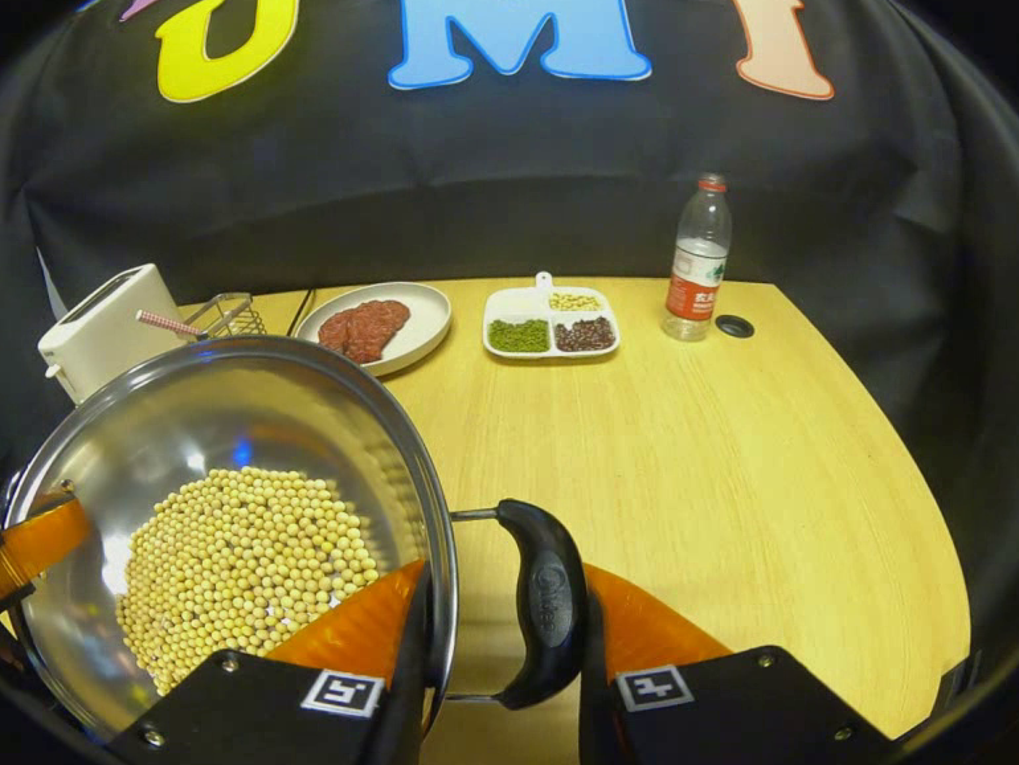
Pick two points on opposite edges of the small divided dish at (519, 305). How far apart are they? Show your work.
True size ≈ 16.4 cm
Edges: (483, 316), (612, 313)
Apparent size = sqrt((612 - 483)^2 + (316 - 313)^2) = 129 px
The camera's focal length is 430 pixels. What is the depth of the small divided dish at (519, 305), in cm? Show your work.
Depth = focal length * true size / apparent size = 430 * 16.4 / 129 = 54.7 cm
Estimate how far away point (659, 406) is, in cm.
40.4
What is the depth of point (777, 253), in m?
0.54
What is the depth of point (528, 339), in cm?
49.2
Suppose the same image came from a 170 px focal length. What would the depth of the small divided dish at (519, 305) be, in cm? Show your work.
Depth = focal length * true size / apparent size = 170 * 16.4 / 129 = 21.6 cm
